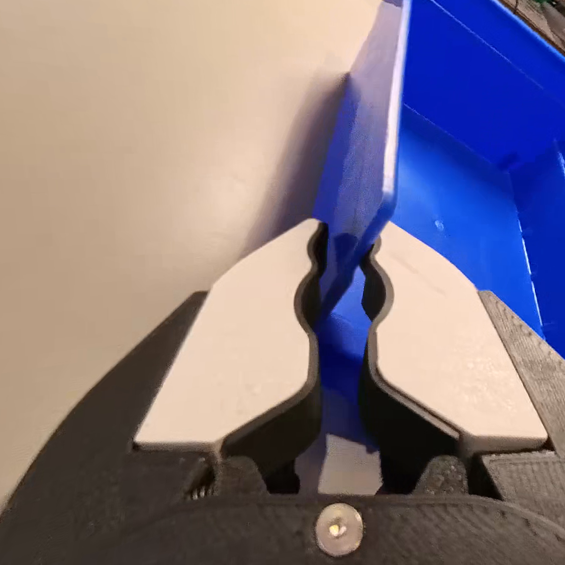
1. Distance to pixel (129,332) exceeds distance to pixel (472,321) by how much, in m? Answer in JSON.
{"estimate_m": 0.080}
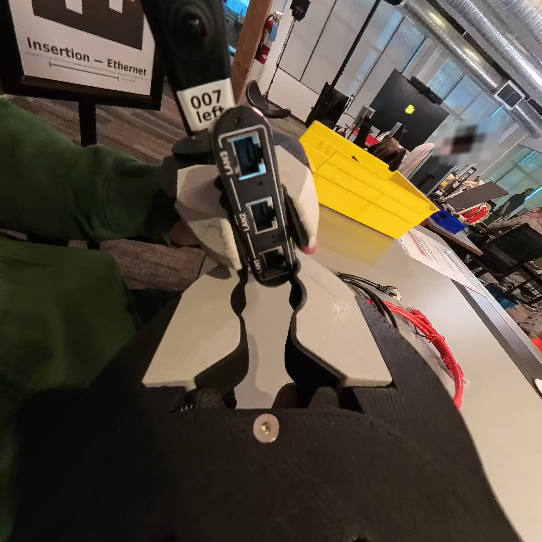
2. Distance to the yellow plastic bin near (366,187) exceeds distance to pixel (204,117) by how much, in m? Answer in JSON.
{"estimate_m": 0.269}
